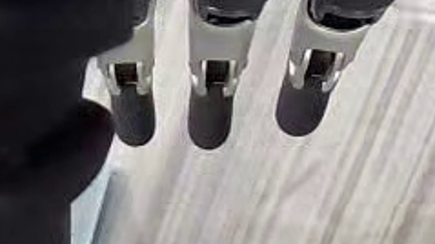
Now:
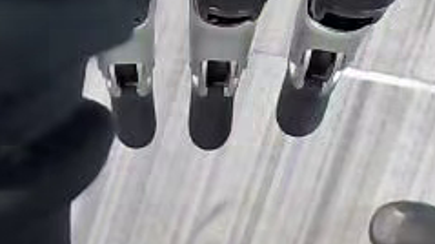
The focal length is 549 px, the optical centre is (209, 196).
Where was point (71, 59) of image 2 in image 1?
on the gripper
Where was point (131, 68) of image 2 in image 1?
on the gripper
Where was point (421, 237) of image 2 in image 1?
out of view
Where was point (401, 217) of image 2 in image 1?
out of view
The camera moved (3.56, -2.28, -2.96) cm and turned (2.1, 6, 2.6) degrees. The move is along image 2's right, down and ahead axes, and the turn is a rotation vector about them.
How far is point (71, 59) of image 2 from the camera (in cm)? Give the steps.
Match in image 1: it moves with the camera, so can't triangulate
Depth ≈ 5.6 cm
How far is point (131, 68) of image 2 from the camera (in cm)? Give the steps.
Match in image 1: it moves with the camera, so can't triangulate
Depth ≈ 15.2 cm
